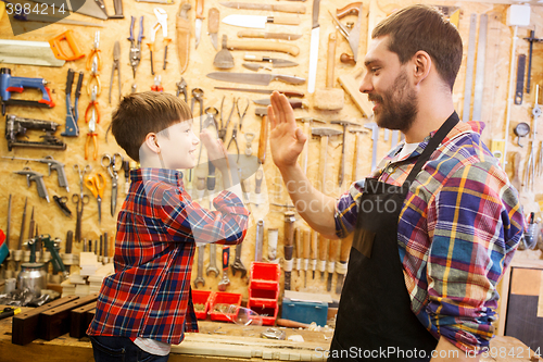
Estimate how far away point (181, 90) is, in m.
2.912
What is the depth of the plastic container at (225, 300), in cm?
283.2
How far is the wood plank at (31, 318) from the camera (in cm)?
180.3
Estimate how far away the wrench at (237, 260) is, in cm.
296.1
